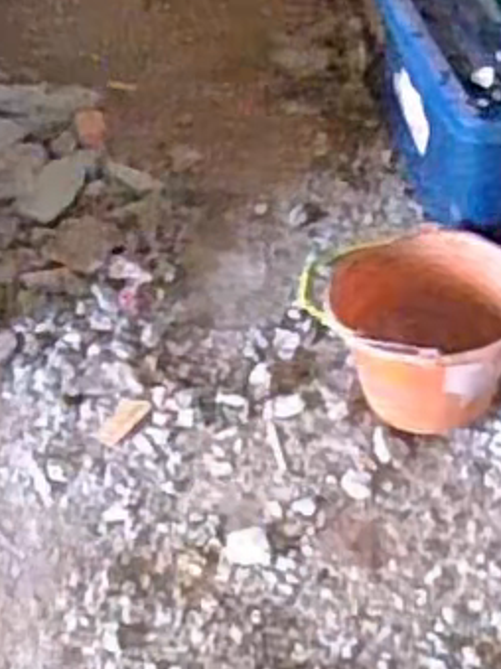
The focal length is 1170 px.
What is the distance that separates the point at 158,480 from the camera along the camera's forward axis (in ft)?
5.694

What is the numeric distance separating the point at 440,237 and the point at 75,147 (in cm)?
72.0

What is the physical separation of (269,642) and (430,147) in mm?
774

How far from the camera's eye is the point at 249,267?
198.3cm

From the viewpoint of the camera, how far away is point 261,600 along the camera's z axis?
1.591m

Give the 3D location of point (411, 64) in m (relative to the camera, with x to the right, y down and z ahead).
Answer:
(0.241, -0.405, 1.728)

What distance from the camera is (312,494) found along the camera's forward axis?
1.708m

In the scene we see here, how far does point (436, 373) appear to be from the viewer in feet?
5.281

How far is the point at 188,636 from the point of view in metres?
1.556

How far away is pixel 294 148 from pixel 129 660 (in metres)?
0.965

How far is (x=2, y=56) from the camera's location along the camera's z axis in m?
2.136

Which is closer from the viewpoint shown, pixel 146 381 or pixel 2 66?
pixel 146 381

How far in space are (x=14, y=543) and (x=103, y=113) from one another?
33.18 inches

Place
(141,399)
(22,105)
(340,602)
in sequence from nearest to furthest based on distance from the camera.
(340,602) → (141,399) → (22,105)

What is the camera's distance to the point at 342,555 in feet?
5.363

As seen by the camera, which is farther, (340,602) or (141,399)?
(141,399)

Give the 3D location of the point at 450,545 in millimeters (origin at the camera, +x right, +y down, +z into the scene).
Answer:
(277, 291, 1635)

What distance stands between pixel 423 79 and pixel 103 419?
700 millimetres

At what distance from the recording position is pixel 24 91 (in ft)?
6.911

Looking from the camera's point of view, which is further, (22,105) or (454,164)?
(22,105)

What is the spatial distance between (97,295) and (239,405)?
0.989ft

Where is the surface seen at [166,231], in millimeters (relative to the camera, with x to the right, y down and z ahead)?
(-142, -175, 1978)

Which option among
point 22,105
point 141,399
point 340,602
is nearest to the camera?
point 340,602
